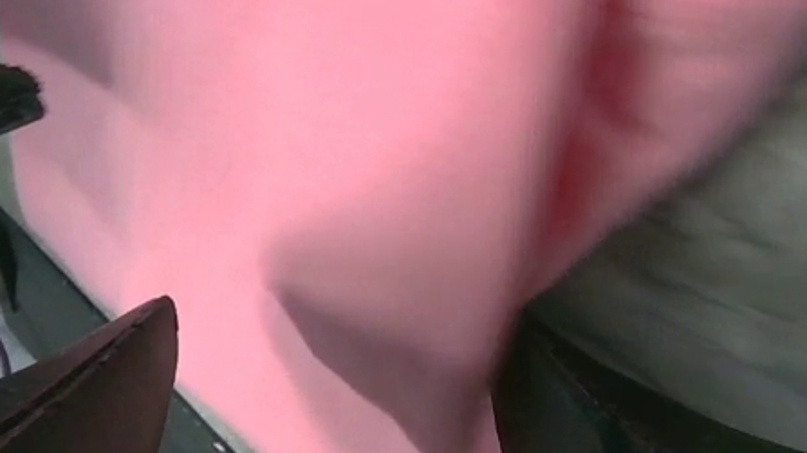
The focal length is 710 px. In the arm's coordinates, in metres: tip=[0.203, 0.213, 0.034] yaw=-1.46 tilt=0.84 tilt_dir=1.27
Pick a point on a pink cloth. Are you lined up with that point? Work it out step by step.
Pink cloth: at (367, 51)
Where the gripper would land, going straight down: (330, 315)
Gap right in the picture ~ 0.008 m
Gap up in the picture ~ 0.059 m
Picture right, in the arm's axes = (cos(yaw), sin(yaw)) = (cos(-1.46), sin(-1.46)) = (0.111, -0.994)
Picture up, in the arm's axes = (-sin(yaw), cos(yaw)) = (0.994, 0.111)
Move = gap right * picture right + gap up * picture up = 0.008 * (0.111, -0.994) + 0.059 * (0.994, 0.111) = (0.060, -0.001) m
Target = tip + move = (0.203, 0.213) + (0.060, -0.001) = (0.263, 0.212) m
Distance to move = sqrt(0.060**2 + (-0.001)**2) = 0.060 m
Lined up (within 0.02 m)? 0.060 >= 0.02, so no
